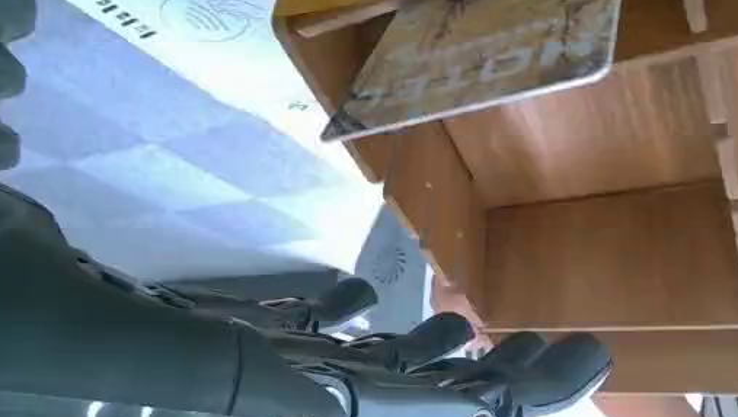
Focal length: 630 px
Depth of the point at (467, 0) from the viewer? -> The point at (467, 0) sits about 0.136 m away.
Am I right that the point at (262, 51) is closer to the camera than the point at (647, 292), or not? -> nope
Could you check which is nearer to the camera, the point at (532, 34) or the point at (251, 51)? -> That would be the point at (532, 34).
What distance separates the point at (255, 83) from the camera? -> Looks like 0.270 m.
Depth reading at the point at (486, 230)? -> Its depth is about 0.258 m.
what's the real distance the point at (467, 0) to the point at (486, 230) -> I'd say 0.136 m.
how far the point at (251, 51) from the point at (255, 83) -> 0.021 m
